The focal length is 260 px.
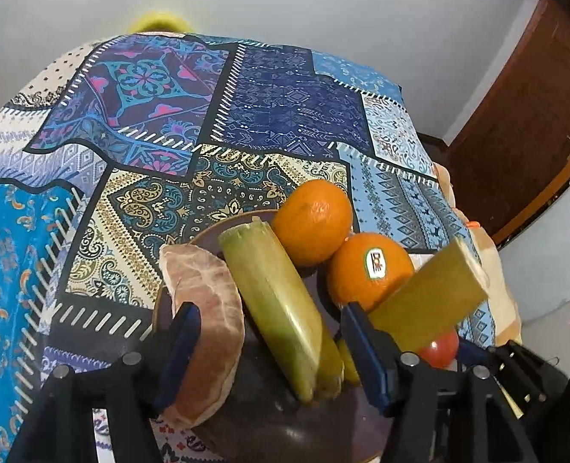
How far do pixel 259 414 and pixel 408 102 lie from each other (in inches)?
71.50

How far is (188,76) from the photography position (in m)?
0.289

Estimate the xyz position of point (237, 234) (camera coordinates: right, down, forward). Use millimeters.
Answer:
(-28, 2, 151)

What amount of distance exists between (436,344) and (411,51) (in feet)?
5.145

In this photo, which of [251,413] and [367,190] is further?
[367,190]

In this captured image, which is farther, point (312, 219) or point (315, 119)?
point (315, 119)

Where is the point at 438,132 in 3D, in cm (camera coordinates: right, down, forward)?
(124.7, -79.9, 175.3)

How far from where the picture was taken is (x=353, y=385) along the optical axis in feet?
0.490

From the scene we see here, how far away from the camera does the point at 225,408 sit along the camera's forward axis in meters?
0.116

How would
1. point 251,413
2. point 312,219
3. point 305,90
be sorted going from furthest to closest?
point 305,90 > point 312,219 > point 251,413

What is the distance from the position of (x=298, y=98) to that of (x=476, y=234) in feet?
1.011

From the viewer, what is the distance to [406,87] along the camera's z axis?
52.04 inches

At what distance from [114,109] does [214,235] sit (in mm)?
183

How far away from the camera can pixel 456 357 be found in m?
0.149

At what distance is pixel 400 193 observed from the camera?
302 mm

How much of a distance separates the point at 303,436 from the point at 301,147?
10.52 inches

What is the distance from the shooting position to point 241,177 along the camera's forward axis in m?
0.240

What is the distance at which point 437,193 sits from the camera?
13.15 inches

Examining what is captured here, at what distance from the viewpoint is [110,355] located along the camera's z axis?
11.8 cm

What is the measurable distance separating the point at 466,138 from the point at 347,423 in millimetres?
2183

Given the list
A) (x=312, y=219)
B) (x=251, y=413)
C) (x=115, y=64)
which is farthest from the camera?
(x=115, y=64)

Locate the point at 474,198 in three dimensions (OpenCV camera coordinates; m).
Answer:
(1.396, -0.250, 1.553)

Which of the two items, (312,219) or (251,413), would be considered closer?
(251,413)
